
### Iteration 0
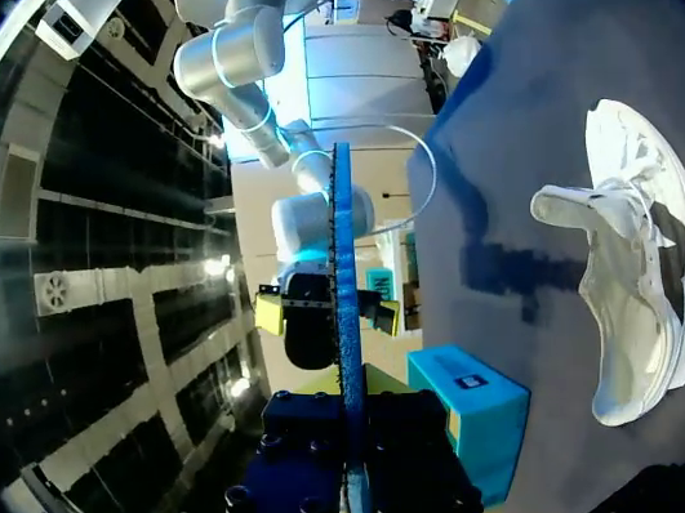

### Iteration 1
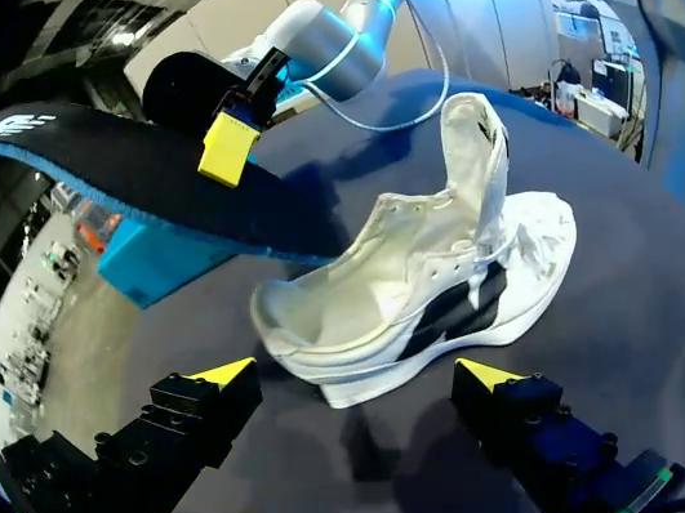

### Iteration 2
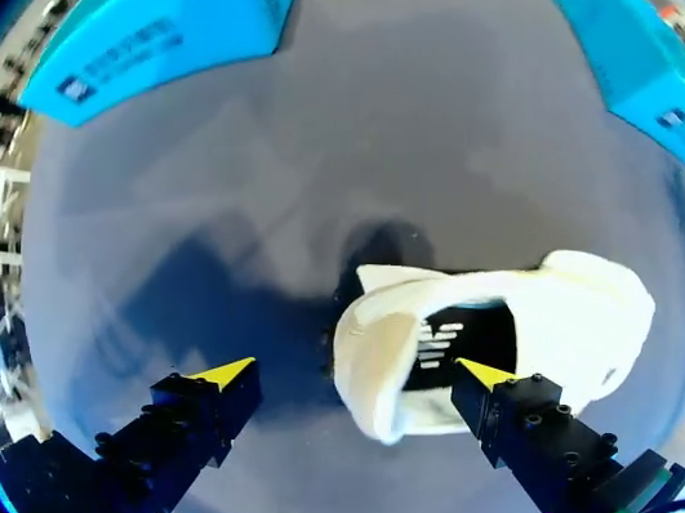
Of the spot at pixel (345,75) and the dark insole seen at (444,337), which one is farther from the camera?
spot at pixel (345,75)

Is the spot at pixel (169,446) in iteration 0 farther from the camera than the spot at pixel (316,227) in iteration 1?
yes

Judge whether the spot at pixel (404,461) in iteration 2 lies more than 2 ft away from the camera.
no

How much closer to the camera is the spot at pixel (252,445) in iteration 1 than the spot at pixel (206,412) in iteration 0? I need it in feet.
15.5

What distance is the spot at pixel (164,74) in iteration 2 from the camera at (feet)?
0.7

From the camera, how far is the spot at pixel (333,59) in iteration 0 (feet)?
6.9

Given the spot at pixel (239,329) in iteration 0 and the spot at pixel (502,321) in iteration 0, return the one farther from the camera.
spot at pixel (239,329) in iteration 0

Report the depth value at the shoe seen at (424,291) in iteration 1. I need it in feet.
0.5

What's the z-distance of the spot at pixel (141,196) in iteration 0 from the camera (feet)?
12.8

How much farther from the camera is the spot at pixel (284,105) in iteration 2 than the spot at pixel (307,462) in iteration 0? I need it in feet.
0.5

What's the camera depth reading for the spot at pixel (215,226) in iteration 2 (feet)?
0.7

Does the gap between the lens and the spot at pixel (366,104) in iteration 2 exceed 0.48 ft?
yes

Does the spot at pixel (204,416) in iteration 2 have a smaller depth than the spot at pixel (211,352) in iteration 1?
yes

